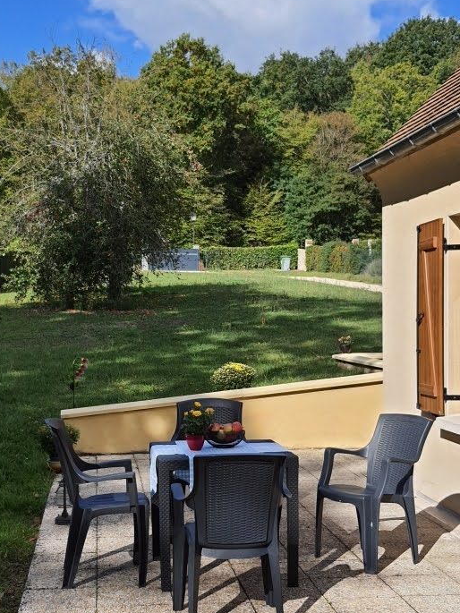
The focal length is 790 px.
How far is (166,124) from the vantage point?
23898 millimetres

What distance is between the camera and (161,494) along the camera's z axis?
5062 mm

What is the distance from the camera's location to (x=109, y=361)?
48.3 ft

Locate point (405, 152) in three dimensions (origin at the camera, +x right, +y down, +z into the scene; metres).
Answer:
(1.55, -1.36, 7.11)

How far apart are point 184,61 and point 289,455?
49284 mm

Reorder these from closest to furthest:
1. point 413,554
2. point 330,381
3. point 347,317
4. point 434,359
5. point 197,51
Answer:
point 413,554 < point 434,359 < point 330,381 < point 347,317 < point 197,51

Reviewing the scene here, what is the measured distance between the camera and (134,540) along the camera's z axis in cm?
549

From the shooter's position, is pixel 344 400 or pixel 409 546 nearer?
pixel 409 546

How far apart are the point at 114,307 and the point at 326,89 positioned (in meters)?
46.2

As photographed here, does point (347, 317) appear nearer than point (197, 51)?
Yes

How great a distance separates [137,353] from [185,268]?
3172cm

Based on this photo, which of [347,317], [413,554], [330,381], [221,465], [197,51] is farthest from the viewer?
[197,51]

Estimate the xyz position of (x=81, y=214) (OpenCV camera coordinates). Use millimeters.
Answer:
(-4237, -2637, 22578)

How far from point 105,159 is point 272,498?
18.8 m

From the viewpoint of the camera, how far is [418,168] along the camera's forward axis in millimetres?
7454

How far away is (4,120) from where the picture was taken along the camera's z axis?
157 ft

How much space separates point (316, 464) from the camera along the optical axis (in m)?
8.86

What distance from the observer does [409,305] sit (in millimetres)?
7866

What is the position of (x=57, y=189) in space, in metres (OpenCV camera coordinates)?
(-4.82, -3.28, 22.05)

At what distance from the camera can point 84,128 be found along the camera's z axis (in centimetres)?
2233

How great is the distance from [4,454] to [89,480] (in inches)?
134

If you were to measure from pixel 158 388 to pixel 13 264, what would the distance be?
20977 mm

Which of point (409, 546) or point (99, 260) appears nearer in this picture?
point (409, 546)
